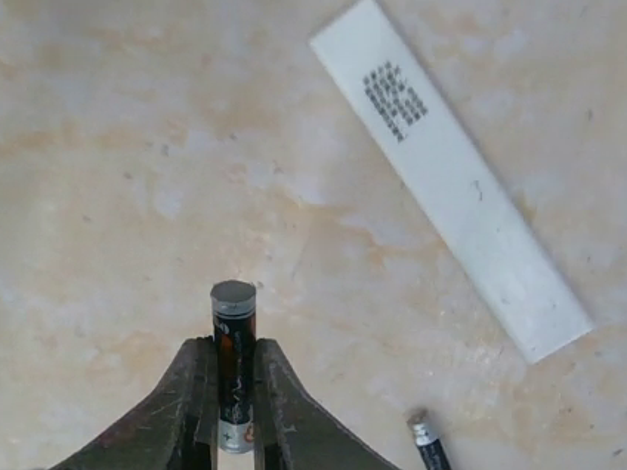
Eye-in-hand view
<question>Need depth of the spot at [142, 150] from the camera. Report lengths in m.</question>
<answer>0.26 meters</answer>
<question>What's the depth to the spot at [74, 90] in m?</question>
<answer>0.26 meters</answer>
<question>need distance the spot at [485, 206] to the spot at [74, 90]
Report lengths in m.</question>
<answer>0.17 meters</answer>
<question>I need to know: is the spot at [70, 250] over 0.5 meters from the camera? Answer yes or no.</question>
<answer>no</answer>
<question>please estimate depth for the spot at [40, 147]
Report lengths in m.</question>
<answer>0.26 meters</answer>
